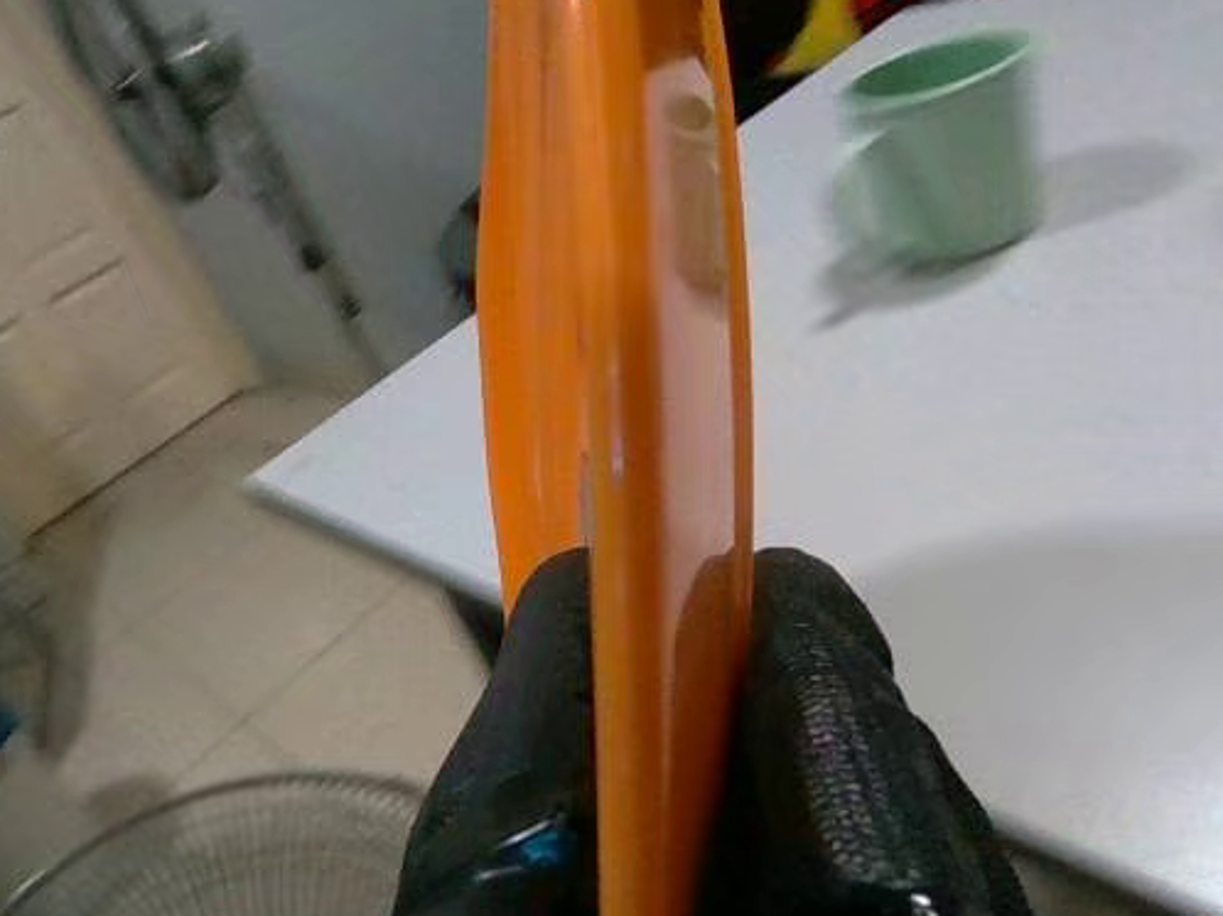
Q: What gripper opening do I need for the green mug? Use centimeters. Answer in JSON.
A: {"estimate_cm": 8.5}
